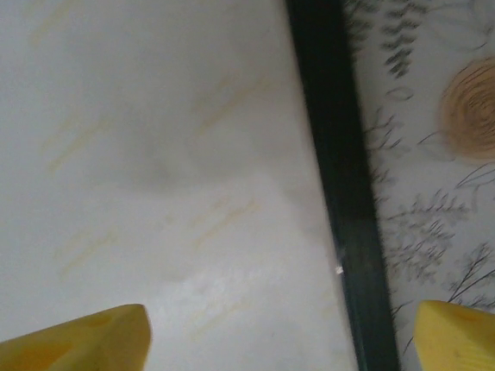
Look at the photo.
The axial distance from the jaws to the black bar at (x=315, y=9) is 5.9 cm.
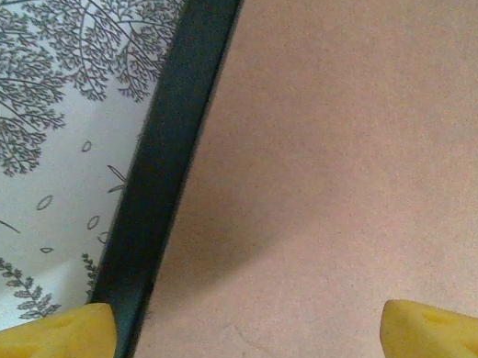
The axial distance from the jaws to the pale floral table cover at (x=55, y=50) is 4.7 cm.
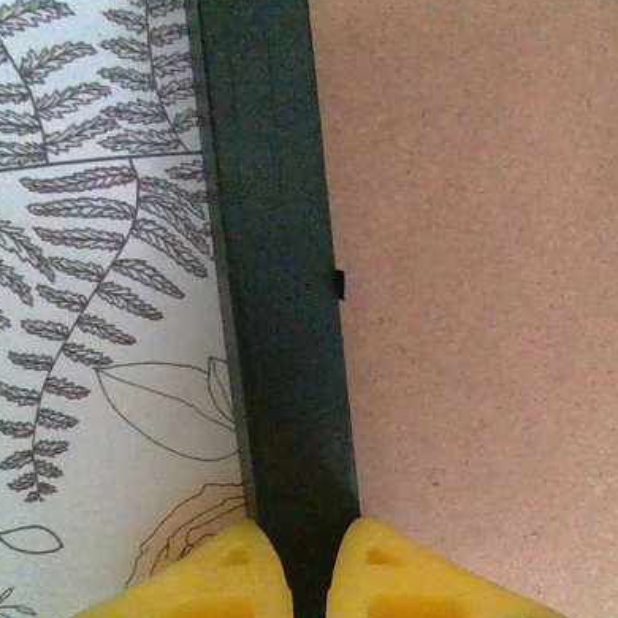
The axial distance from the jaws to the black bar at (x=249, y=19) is 2.6 cm.
